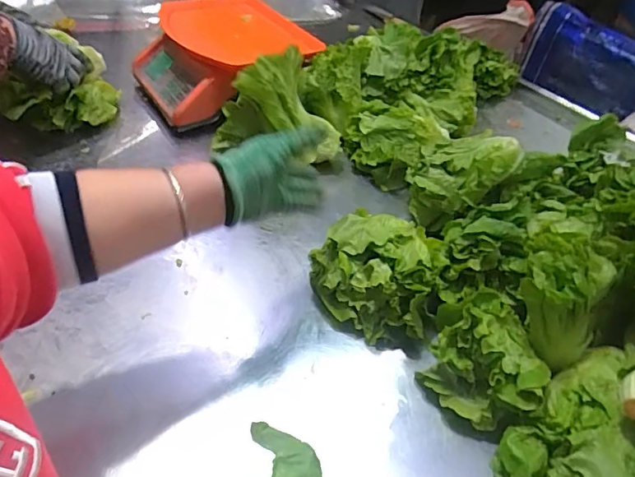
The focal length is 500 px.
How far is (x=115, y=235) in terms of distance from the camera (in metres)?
0.405

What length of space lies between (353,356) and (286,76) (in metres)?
0.392

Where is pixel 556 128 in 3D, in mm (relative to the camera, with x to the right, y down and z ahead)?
(485, -223, 1010)

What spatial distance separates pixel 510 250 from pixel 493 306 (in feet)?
0.252

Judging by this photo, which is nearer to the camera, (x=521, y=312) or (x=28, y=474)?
(x=28, y=474)

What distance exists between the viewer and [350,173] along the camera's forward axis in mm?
831

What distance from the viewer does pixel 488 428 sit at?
0.482 meters

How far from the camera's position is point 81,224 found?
369mm

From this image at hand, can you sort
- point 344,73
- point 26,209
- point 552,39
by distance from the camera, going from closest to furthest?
1. point 26,209
2. point 344,73
3. point 552,39

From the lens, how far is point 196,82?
841mm

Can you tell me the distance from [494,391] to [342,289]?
0.641 feet

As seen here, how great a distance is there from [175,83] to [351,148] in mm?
338

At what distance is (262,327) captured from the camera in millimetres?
577

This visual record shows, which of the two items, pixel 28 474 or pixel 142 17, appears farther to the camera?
pixel 142 17

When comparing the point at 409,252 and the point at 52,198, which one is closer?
the point at 52,198

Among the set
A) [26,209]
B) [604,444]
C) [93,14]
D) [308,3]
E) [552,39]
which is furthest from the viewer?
[552,39]

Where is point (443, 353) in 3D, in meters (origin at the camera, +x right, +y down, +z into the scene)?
(0.129, 0.117, 0.507)

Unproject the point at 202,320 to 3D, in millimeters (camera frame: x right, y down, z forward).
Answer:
(-133, 95, 579)

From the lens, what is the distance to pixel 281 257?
0.665 m

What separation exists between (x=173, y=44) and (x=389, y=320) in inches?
25.09

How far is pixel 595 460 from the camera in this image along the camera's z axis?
1.324 feet

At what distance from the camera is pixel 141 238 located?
411mm

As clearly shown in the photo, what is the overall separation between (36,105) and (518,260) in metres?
0.739
